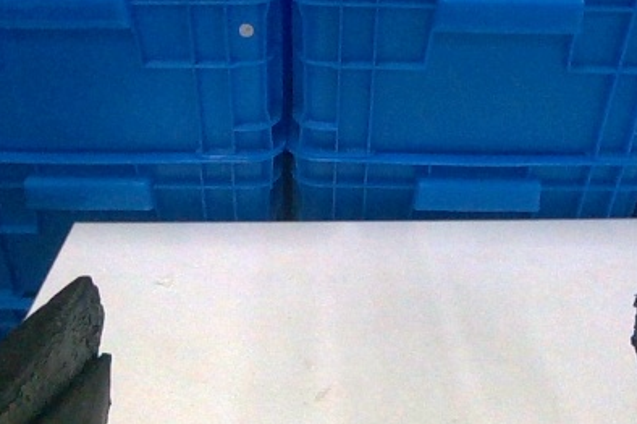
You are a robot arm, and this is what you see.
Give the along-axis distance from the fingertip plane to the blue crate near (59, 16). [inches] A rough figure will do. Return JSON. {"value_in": 14}
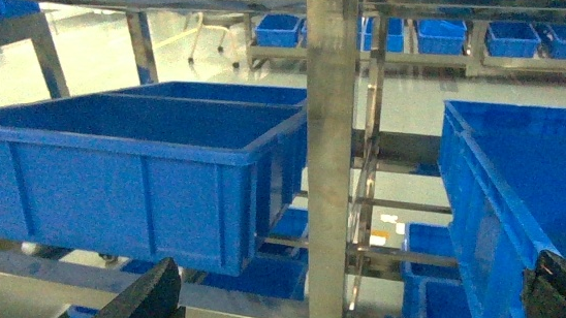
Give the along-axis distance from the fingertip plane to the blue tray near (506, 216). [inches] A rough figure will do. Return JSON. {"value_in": 9}
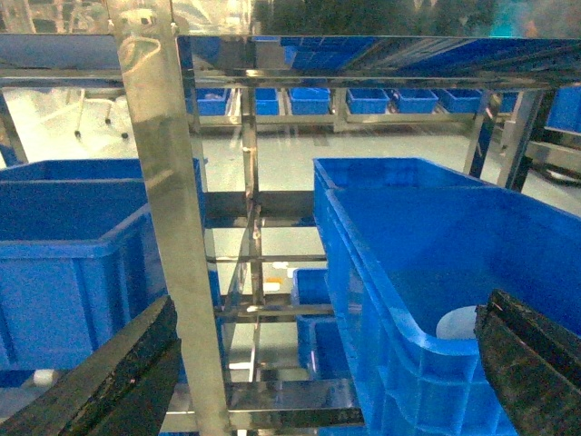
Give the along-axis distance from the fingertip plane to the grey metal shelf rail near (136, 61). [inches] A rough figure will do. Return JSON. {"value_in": 7}
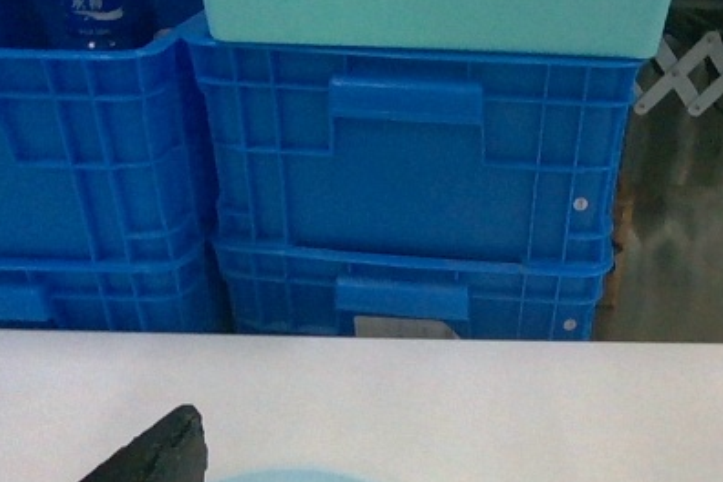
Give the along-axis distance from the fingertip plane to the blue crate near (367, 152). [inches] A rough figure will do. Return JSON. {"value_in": 16}
